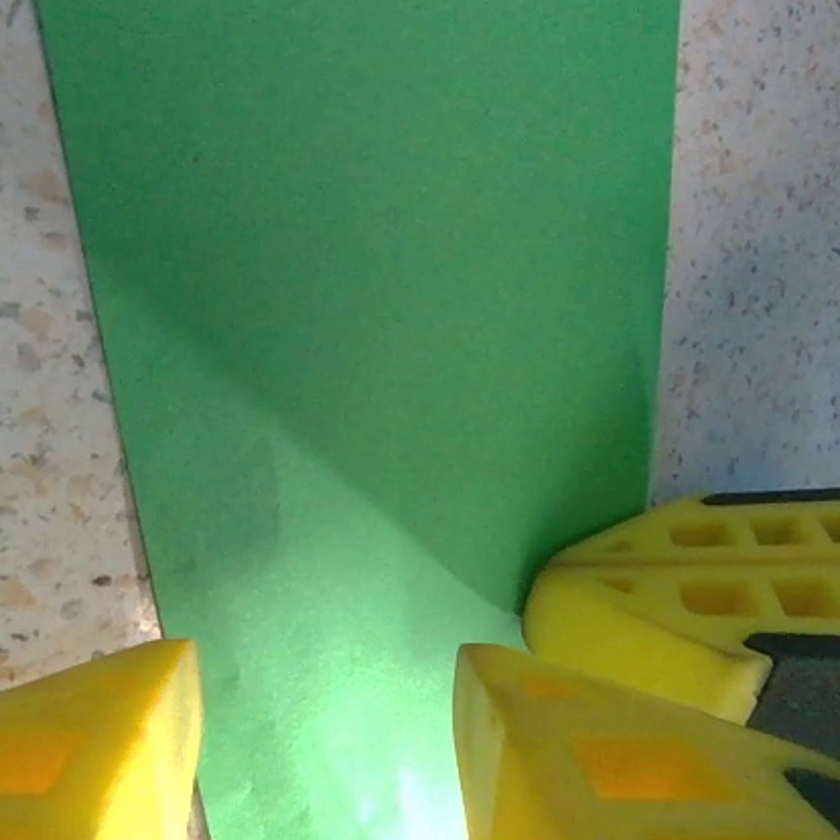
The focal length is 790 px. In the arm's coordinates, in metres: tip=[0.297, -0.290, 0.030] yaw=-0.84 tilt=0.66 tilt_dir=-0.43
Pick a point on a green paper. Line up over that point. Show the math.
Green paper: at (370, 183)
Going straight down, the gripper lands at: (246, 619)
Offset right in the picture ≈ 0.020 m
Offset up in the picture ≈ 0.058 m
Picture right, in the arm's axes = (cos(yaw), sin(yaw)) = (cos(-0.84), sin(-0.84)) = (0.667, -0.745)
Picture up, in the arm's axes = (-sin(yaw), cos(yaw)) = (0.745, 0.667)
Move = offset right × picture right + offset up × picture up = 0.020 × (0.667, -0.745) + 0.058 × (0.745, 0.667) = (0.057, 0.024) m
New position = tip + move = (0.297, -0.290) + (0.057, 0.024) = (0.354, -0.266) m
Length of the move = √(0.057² + 0.024²) = 0.062 m
Lined up to begin with (within 0.02 m)? 0.062 ≥ 0.02, so no
